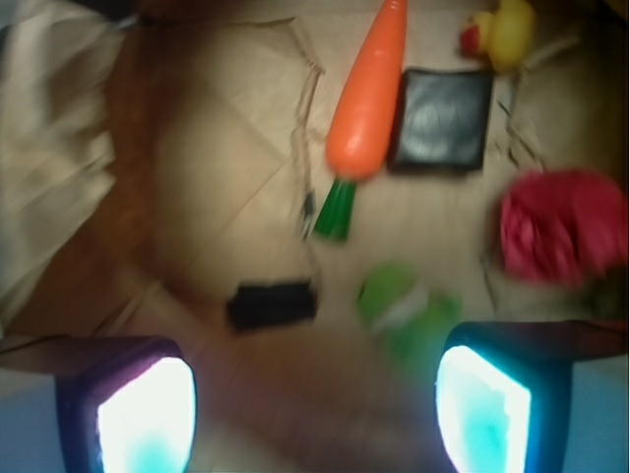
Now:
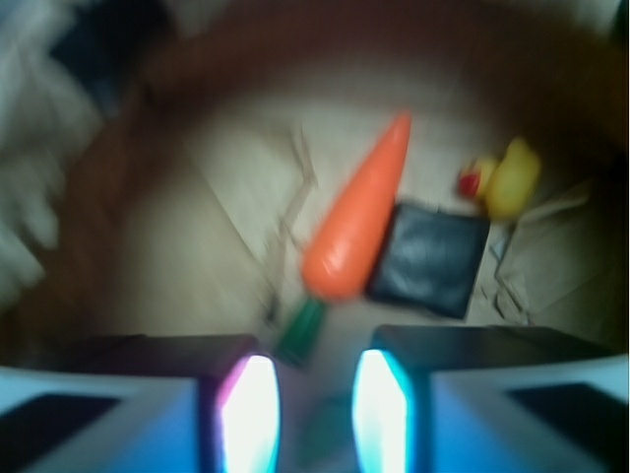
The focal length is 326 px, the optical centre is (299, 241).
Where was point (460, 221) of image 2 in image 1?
[466, 77]
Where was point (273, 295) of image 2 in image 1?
[305, 186]
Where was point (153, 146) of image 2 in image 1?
[164, 74]
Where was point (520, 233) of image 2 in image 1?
[525, 81]
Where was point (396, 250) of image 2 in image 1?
[410, 119]
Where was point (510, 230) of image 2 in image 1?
[515, 81]
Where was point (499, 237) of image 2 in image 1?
[506, 91]
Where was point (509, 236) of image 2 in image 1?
[515, 87]
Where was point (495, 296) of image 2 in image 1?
[508, 147]
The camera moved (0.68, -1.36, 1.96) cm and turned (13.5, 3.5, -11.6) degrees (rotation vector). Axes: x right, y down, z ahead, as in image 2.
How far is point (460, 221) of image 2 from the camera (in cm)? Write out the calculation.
Match in image 1: (466, 77)
Lens distortion: too large to triangulate
Estimated depth ≈ 13.2 cm
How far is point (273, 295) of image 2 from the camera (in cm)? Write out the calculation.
Match in image 1: (305, 186)
Lens distortion: small
With the camera's turn undone = (305, 186) rotated by (-13.5, -3.5, 11.6) degrees = (288, 263)
Shift in y = 263 - 295 = -32 px
Pixels from centre = 263 - 241 = 22 px
Depth = (focal length · move down - pixels from centre · move ahead) / shift = (326 · (-1.36) - 22 · 1.96) / (-32) = (-443.36 - 43.12) / (-32) = -486.48 / (-32) = 15.2 cm
